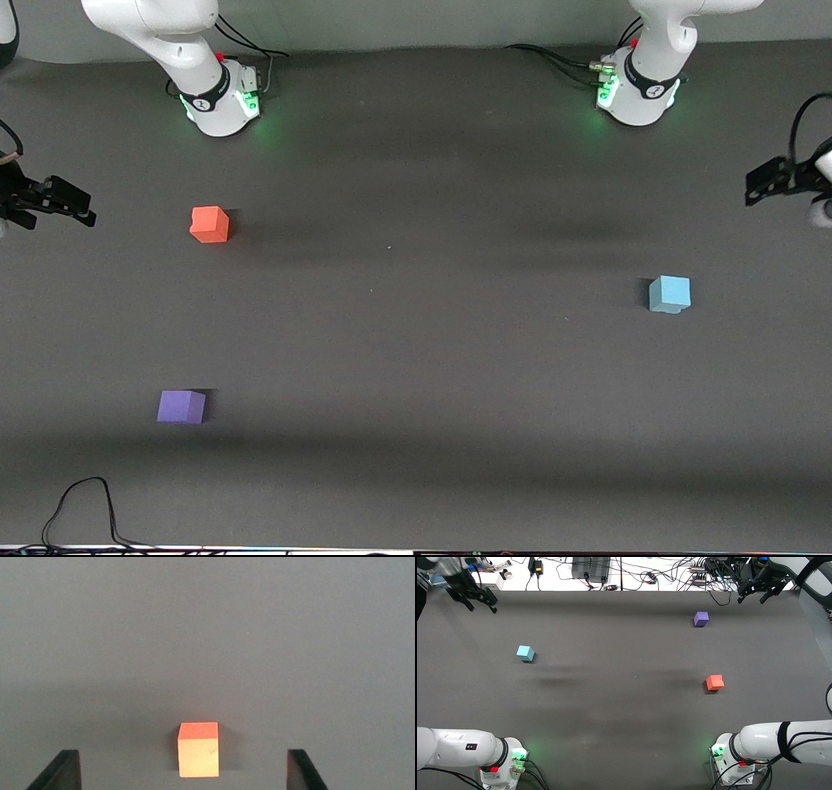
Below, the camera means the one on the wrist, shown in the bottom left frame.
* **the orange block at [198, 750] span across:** 6 cm
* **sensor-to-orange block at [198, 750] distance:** 53 cm
